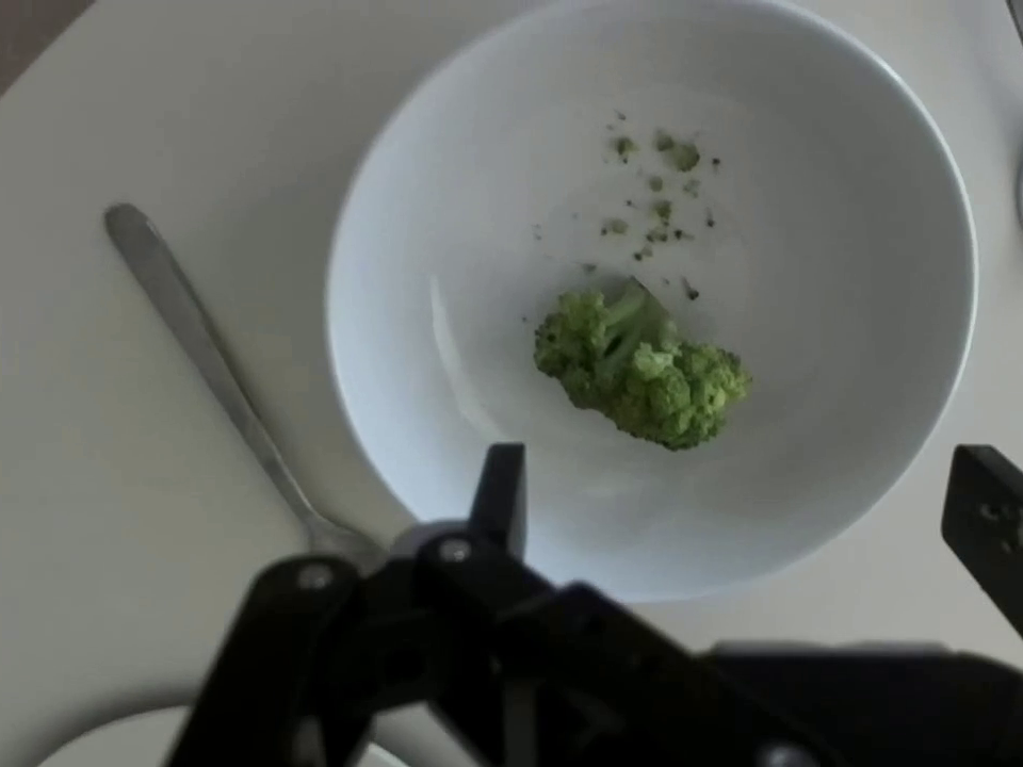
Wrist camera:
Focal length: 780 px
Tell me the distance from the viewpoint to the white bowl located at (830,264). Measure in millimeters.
It's 251 mm away.
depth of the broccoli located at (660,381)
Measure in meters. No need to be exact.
0.24 m or so.
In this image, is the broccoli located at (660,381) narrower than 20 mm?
no
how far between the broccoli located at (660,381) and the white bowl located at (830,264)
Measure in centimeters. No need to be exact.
Best guess: 7 cm.
